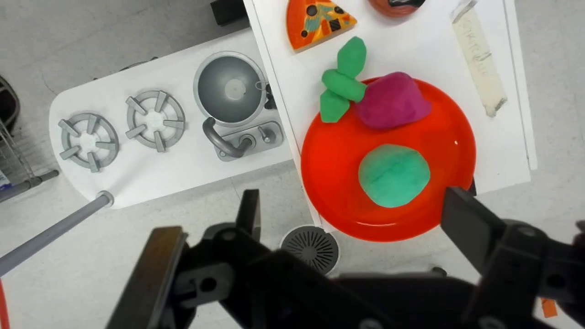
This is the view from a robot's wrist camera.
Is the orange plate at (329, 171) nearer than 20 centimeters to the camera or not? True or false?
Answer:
False
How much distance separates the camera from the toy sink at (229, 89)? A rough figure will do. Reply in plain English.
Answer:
I'd say 77 centimeters.
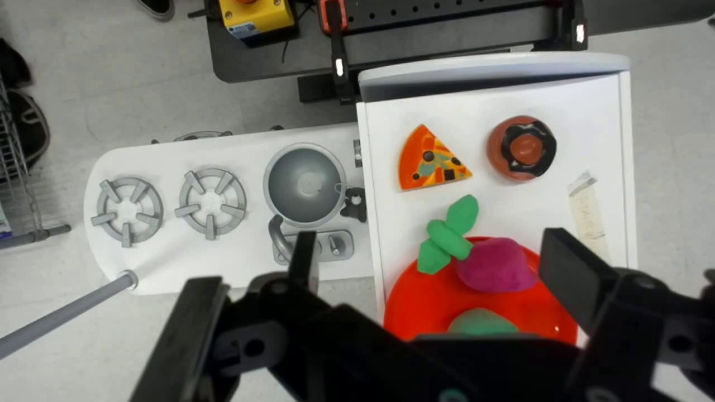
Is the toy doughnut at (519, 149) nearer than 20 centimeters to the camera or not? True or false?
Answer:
False
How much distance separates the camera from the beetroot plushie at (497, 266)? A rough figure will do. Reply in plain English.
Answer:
I'd say 37 centimeters.
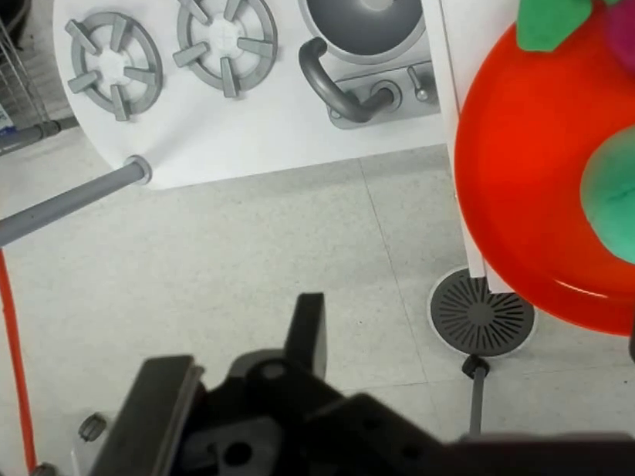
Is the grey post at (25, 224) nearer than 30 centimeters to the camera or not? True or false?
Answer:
False
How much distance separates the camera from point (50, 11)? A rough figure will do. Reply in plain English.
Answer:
I'd say 135 centimeters.
